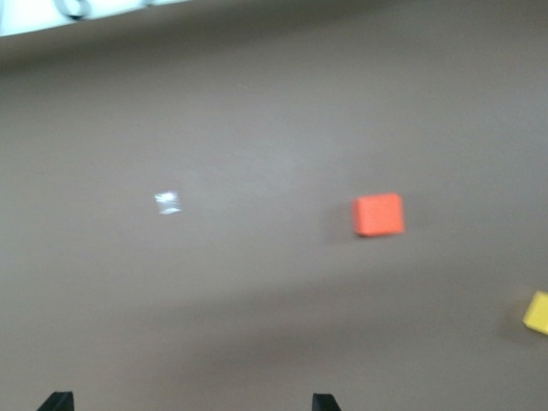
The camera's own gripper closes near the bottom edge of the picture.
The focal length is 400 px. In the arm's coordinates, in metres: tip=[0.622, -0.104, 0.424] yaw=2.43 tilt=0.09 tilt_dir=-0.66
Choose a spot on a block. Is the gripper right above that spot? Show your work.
Block: pixel (377, 212)
Spot straight below the gripper: (241, 264)
Error right in the picture ~ 0.180 m
Error up in the picture ~ 0.072 m
Picture right, in the arm's axes = (cos(yaw), sin(yaw)) = (cos(2.43), sin(2.43)) = (-0.757, 0.653)
Picture up, in the arm's axes = (-sin(yaw), cos(yaw)) = (-0.653, -0.757)
Move = error right * picture right + error up * picture up = 0.180 * (-0.757, 0.653) + 0.072 * (-0.653, -0.757) = (-0.183, 0.063) m
Goal = tip + move = (0.622, -0.104) + (-0.183, 0.063) = (0.439, -0.041) m
Length of the move = sqrt((-0.183)**2 + 0.063**2) = 0.194 m
Lined up (within 0.02 m)? 0.194 >= 0.02, so no
